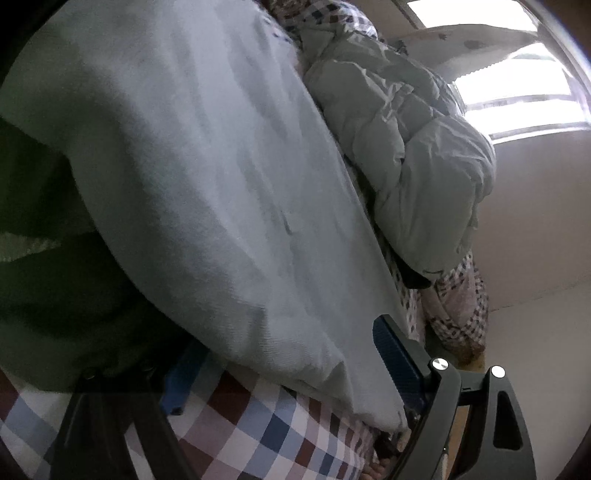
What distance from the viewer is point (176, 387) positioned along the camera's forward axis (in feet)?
0.255

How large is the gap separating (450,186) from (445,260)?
0.453 feet

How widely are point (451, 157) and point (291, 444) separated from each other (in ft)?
1.537

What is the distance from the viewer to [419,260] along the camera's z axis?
0.372 m

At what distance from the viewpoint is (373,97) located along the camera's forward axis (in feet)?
1.009

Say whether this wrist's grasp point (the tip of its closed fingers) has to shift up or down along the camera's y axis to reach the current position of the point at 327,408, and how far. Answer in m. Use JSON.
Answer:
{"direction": "down", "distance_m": 0.112}

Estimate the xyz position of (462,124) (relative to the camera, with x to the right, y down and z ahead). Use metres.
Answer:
(0.399, -0.310, 0.349)

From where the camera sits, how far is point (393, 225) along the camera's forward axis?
14.36 inches

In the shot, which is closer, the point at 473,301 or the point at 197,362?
the point at 197,362

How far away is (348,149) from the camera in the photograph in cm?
34.9

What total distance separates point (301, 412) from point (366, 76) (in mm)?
507

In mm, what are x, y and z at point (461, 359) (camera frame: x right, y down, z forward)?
(953, 572, 911)

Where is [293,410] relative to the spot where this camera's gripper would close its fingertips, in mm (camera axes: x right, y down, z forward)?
(2, 80, 13)

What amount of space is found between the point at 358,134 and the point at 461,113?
416 millimetres

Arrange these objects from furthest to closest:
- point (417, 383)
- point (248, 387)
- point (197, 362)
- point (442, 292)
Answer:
point (442, 292) → point (248, 387) → point (197, 362) → point (417, 383)

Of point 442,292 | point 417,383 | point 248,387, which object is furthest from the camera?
point 442,292

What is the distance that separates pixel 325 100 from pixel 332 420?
0.461m

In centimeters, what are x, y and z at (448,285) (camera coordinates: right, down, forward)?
(58.8, 10.6, 70.2)

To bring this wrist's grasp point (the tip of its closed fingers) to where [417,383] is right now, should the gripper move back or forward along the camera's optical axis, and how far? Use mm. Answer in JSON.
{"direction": "back", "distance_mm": 62}

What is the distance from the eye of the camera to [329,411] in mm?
186

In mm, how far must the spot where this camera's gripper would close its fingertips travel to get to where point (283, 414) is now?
76

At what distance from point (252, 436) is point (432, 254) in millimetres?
392

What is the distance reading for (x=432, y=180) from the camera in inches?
12.54

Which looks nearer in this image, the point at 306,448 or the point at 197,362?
the point at 197,362

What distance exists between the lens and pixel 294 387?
0.146 metres

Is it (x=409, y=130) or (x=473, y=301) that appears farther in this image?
(x=473, y=301)

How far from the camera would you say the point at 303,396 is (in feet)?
0.524
